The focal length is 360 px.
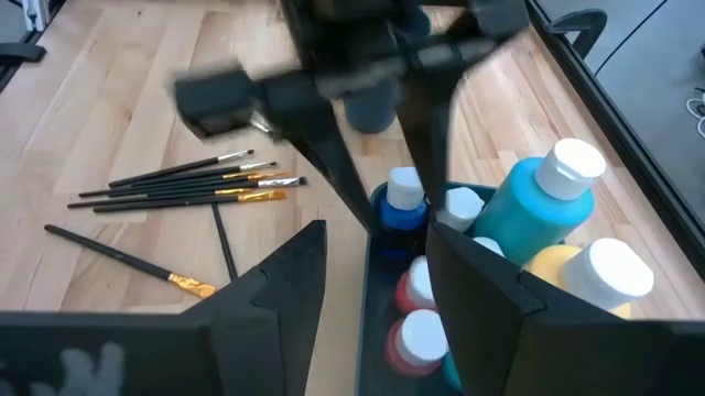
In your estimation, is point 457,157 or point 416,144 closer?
point 416,144

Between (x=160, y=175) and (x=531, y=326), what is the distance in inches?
14.71

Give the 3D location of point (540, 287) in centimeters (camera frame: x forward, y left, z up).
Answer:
(6.7, -3.6, -1.7)

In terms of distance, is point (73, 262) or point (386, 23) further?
point (73, 262)

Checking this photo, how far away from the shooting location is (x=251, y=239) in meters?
0.327

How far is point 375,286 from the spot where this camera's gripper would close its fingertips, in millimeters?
205

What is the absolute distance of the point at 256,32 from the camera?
510mm

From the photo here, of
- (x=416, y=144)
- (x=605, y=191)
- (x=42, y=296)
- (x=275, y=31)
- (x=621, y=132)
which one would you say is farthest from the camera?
(x=275, y=31)

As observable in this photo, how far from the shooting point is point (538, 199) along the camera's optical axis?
19.8cm

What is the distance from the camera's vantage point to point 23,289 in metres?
0.284

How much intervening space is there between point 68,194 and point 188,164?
11.2 centimetres

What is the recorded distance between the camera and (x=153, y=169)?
361mm

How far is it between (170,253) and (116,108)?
20.9 centimetres

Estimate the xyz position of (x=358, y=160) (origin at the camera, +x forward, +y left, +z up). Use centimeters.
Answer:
(39.2, -1.0, 4.3)

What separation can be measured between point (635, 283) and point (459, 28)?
14.3 centimetres

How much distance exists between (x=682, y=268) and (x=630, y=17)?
281.5cm

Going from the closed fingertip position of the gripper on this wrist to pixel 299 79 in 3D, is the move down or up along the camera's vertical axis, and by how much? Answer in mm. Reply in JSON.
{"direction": "up", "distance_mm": 75}

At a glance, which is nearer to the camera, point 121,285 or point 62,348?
point 62,348

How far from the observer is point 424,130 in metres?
0.191

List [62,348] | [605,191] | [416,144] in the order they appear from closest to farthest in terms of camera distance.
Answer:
[62,348] → [416,144] → [605,191]

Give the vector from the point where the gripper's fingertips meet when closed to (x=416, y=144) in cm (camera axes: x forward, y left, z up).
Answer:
(9.0, -2.7, 4.9)

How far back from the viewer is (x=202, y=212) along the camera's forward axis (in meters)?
0.338

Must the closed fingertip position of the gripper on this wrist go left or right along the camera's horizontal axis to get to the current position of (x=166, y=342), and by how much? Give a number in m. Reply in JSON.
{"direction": "left", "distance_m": 0.028}

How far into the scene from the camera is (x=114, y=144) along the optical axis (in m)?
0.375

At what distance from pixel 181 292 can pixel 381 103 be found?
259 millimetres

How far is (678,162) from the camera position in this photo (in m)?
1.674

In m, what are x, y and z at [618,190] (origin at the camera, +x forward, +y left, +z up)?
(0.398, -0.303, 0.010)
